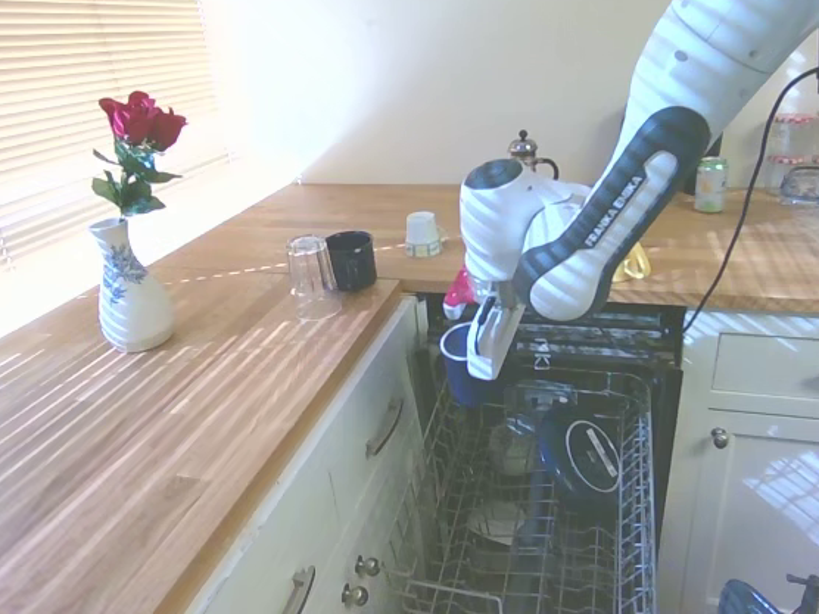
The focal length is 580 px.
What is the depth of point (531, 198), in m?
0.663
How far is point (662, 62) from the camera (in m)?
0.522
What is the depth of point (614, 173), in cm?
54.5
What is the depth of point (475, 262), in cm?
71.1
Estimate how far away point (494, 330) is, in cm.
72.9
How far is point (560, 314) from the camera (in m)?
0.613
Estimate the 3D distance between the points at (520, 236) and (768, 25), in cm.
31.9
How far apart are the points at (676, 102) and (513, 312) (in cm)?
37.6
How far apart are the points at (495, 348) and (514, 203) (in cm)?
19.8
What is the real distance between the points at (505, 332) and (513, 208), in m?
0.198
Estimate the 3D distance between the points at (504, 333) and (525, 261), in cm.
18.5
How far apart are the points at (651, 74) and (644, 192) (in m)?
0.107
